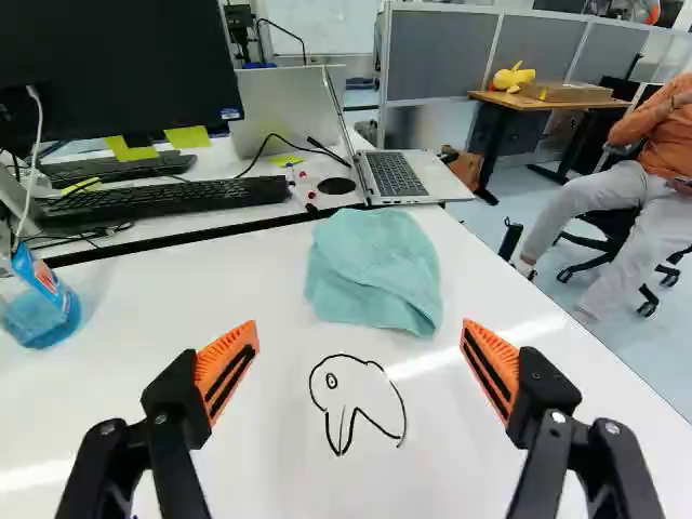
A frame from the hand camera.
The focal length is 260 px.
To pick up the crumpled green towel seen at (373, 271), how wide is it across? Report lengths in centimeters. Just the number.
19.3
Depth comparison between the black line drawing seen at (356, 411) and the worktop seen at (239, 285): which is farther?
worktop
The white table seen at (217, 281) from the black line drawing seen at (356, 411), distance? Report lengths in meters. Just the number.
0.270
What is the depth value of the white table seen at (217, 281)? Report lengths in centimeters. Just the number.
38.0
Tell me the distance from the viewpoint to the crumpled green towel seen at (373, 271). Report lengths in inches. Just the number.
13.6
